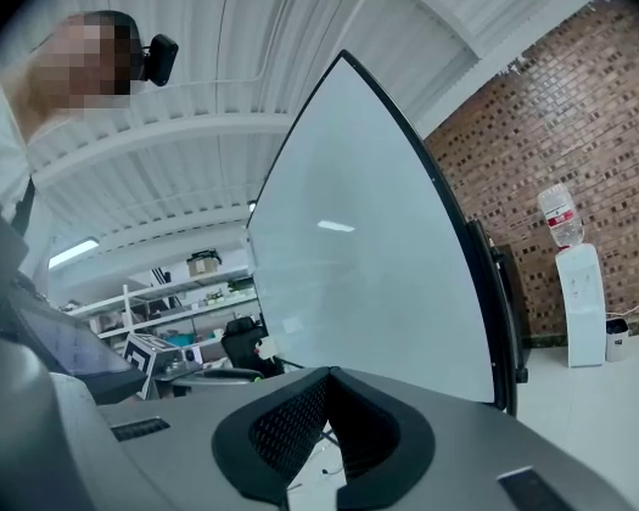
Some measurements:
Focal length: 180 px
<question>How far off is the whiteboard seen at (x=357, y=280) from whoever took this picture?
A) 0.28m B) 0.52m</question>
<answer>B</answer>
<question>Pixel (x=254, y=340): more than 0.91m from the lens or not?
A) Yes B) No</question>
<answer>A</answer>
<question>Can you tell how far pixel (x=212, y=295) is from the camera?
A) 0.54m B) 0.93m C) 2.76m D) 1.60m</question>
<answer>C</answer>
